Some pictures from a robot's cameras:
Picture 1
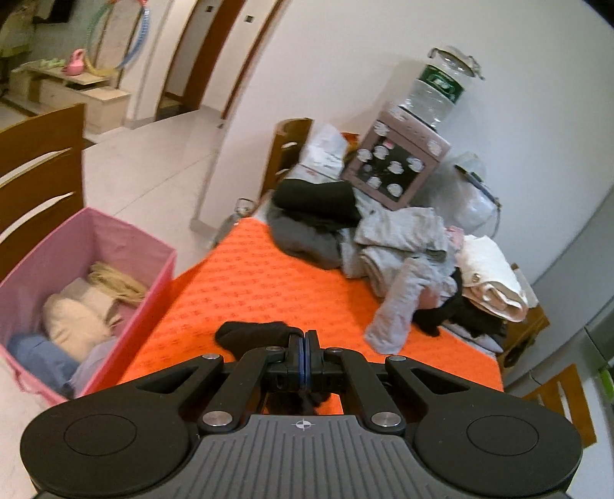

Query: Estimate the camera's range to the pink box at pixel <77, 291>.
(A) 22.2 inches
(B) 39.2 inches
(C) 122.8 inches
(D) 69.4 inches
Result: (A)
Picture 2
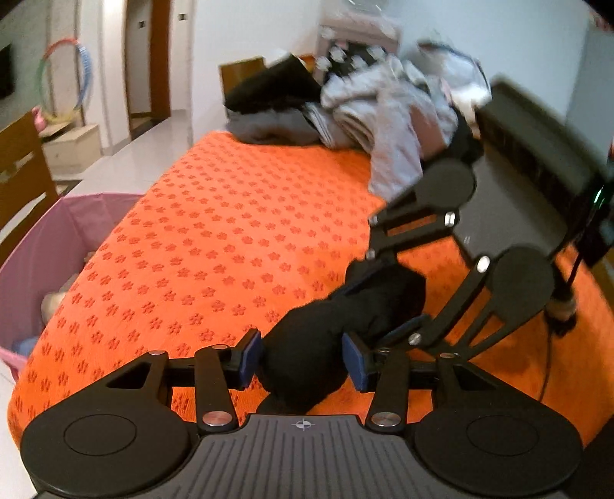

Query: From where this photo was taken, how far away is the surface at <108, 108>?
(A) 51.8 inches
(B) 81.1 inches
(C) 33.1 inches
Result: (B)
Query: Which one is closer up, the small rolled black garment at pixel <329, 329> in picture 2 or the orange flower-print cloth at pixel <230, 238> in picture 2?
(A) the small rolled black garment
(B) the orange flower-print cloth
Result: (A)
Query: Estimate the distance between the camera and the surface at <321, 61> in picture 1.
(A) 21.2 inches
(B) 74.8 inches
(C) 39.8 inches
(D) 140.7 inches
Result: (C)
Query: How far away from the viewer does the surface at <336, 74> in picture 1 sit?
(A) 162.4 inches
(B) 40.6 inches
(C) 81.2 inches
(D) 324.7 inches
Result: (B)
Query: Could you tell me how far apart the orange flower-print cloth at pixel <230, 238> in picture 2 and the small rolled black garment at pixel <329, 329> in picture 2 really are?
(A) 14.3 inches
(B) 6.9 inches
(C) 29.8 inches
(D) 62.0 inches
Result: (B)
